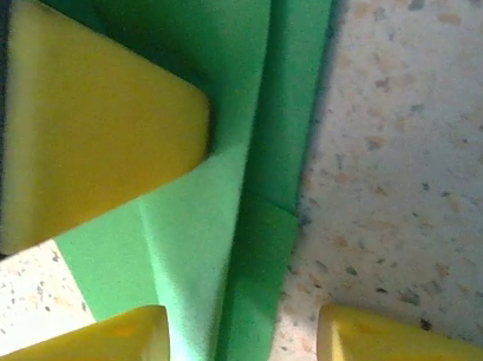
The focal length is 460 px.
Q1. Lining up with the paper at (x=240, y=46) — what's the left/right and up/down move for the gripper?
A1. 1 mm left, 53 mm up.

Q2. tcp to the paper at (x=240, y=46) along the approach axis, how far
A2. 18 mm.

